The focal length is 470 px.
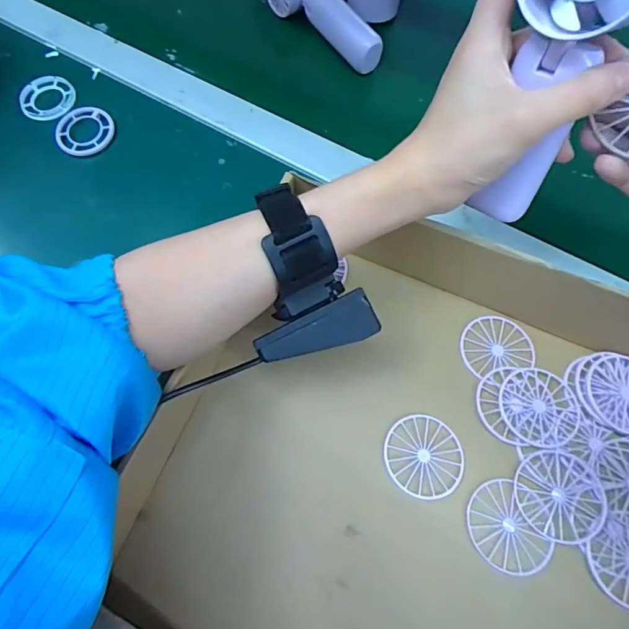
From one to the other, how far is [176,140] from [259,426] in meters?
0.264

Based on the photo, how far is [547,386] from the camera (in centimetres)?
34.8

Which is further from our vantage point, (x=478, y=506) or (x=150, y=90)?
(x=150, y=90)

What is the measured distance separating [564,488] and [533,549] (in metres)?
0.043

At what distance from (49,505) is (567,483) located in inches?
11.76

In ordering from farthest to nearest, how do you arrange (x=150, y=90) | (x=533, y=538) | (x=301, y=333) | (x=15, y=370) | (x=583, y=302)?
1. (x=150, y=90)
2. (x=583, y=302)
3. (x=533, y=538)
4. (x=301, y=333)
5. (x=15, y=370)

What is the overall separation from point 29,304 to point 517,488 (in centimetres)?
30.6

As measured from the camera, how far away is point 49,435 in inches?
7.03

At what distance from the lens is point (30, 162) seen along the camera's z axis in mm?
413

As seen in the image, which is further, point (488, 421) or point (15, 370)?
point (488, 421)

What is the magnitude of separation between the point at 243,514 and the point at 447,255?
0.228 m

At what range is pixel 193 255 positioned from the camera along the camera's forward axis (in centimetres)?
24.0

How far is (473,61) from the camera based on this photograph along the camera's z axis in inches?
9.10

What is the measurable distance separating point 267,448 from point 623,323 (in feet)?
0.870

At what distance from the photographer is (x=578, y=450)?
335 millimetres

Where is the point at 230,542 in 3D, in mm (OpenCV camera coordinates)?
(-55, 141, 314)

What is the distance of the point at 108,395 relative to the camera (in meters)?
0.202

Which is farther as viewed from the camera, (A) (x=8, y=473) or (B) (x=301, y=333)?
(B) (x=301, y=333)

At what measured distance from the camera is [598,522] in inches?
12.73

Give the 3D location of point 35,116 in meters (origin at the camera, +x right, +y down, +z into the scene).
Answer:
(-0.277, -0.196, 0.426)

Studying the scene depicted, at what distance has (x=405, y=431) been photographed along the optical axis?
33.7cm

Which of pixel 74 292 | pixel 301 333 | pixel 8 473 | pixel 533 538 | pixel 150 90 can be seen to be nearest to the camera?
pixel 8 473

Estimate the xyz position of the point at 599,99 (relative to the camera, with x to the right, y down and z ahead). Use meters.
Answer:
(0.128, -0.098, 0.216)
